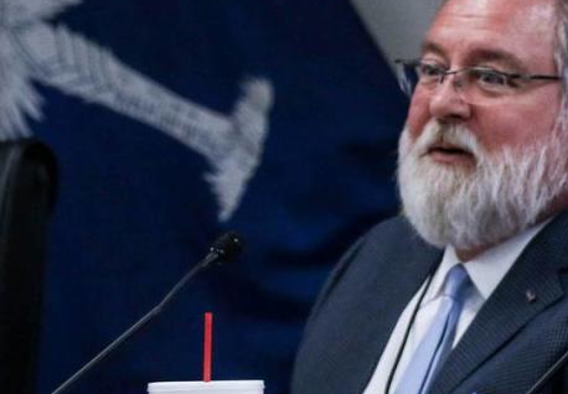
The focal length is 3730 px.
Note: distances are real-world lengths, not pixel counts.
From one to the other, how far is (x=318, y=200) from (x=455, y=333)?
1.55 m

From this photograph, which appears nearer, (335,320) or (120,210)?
(335,320)

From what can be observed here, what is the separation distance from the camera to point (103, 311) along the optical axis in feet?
22.7

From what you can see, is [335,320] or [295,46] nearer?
[335,320]

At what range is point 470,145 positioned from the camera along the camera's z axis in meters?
5.54

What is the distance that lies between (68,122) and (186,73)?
0.24m

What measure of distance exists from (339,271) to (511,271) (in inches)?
36.6

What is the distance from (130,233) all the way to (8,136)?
30 cm

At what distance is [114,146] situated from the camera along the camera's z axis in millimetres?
6974

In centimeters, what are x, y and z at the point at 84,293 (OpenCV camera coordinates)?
(-37, 18, 691)

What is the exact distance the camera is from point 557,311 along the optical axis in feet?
16.4

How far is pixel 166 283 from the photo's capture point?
6907 millimetres

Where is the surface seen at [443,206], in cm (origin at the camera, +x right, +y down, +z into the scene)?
(23, 1, 539)

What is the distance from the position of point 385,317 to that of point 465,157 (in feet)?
0.94

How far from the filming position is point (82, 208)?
22.8ft

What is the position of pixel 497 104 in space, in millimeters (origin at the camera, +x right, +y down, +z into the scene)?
(317, -137, 5527)

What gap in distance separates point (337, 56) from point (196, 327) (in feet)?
1.86

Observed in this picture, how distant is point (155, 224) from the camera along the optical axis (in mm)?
6942

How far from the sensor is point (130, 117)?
6965 millimetres

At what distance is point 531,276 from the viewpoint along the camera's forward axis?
5184 millimetres
